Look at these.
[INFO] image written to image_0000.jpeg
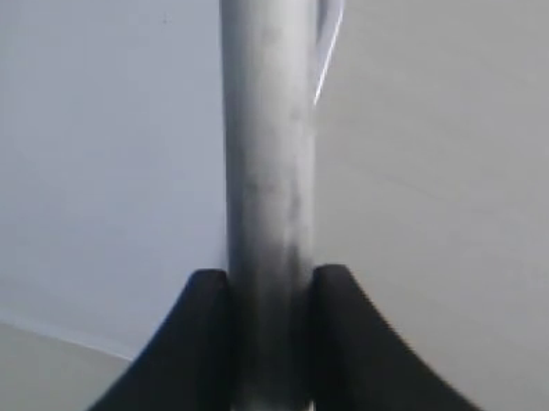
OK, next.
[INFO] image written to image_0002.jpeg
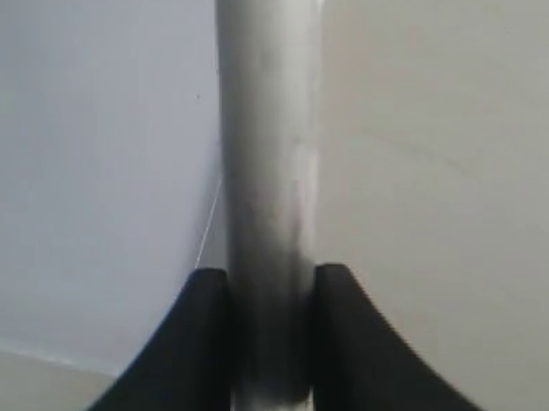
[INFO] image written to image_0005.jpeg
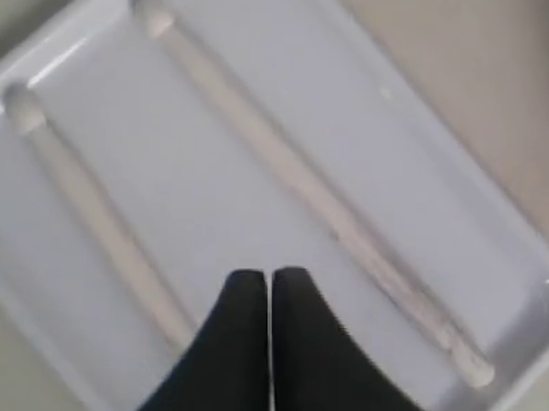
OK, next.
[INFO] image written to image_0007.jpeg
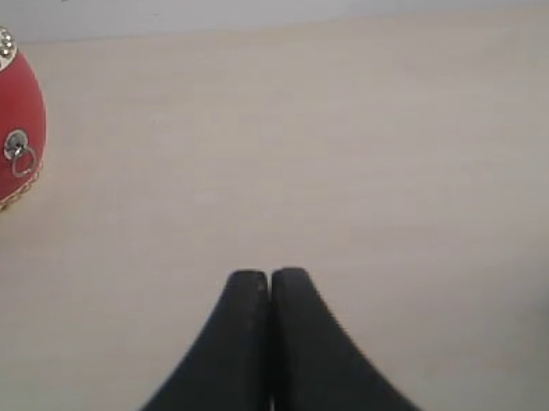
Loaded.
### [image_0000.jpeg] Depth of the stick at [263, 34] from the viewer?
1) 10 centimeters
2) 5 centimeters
1) 10 centimeters

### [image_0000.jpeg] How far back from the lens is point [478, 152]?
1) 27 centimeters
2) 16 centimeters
1) 27 centimeters

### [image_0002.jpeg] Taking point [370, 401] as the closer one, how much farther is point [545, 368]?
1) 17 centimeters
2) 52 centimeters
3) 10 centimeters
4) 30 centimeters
1) 17 centimeters

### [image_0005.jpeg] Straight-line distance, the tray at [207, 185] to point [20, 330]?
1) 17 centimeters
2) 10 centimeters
2) 10 centimeters

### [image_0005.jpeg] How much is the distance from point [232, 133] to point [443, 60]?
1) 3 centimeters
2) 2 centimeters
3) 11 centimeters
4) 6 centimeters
3) 11 centimeters

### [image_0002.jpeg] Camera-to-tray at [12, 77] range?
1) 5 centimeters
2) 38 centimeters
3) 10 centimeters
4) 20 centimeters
4) 20 centimeters

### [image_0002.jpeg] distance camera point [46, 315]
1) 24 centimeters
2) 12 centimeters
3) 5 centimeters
1) 24 centimeters

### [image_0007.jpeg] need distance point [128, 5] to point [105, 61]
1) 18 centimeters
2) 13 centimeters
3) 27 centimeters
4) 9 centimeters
4) 9 centimeters

